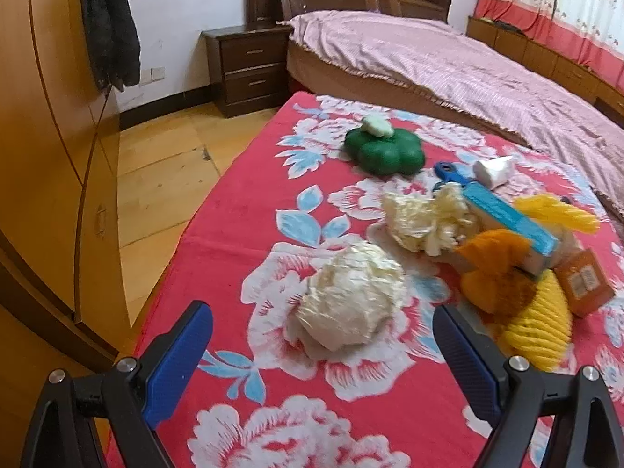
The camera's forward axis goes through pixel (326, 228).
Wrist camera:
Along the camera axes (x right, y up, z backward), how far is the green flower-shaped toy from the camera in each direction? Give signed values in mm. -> (67, 73, -290)
